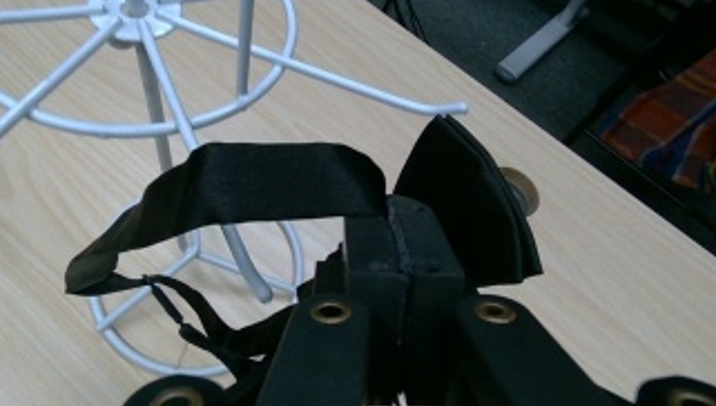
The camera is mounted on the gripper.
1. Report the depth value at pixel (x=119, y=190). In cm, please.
About 33.3 centimetres.
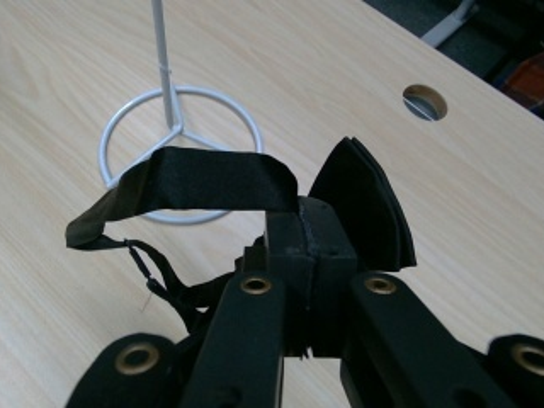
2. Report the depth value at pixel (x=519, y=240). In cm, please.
About 33.1 centimetres.
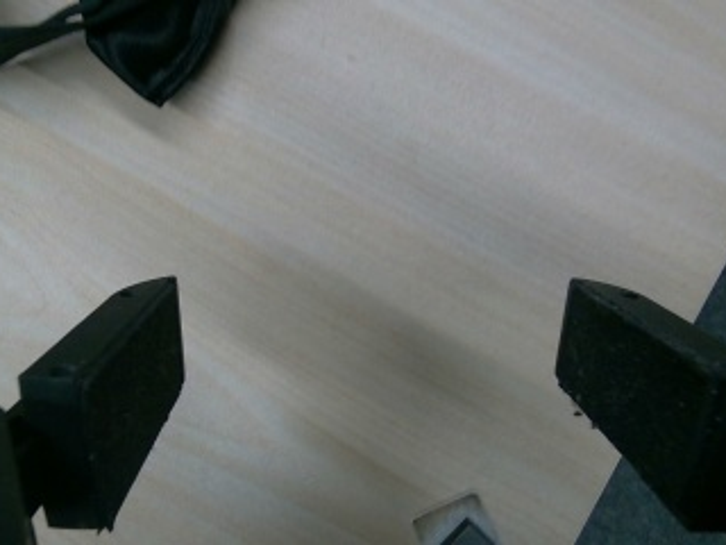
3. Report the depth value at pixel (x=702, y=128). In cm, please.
About 14.6 centimetres.
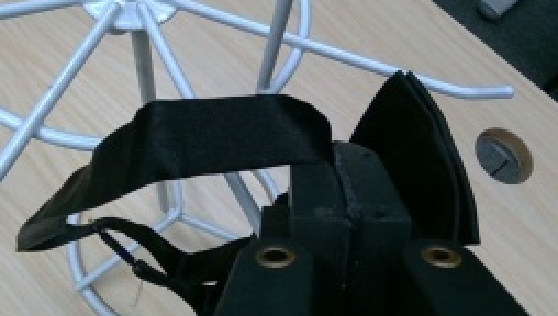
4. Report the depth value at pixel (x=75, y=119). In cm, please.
About 33.2 centimetres.
